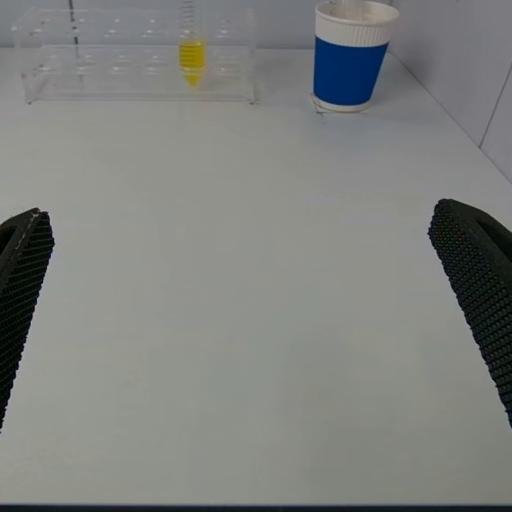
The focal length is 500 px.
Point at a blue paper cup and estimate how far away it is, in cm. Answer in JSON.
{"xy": [355, 23], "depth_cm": 44.1}
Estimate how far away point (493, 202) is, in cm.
38.1
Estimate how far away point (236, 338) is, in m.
0.274
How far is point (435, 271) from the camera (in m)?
0.318
